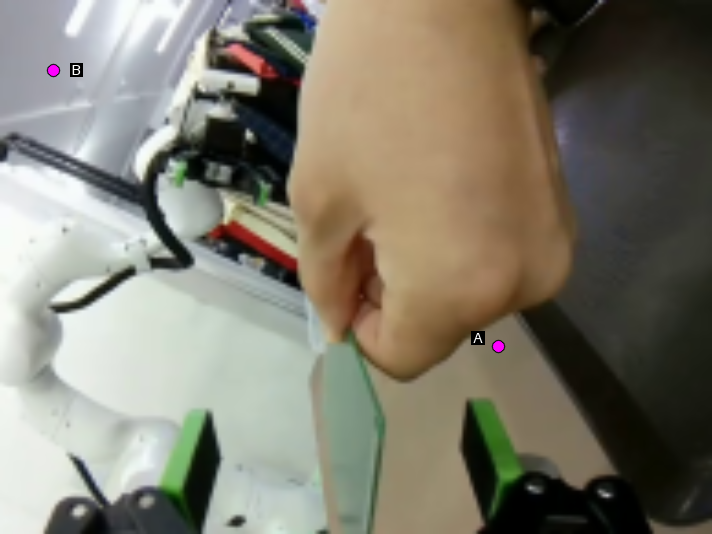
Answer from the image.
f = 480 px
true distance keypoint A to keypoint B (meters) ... 3.3
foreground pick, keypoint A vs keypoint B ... keypoint A
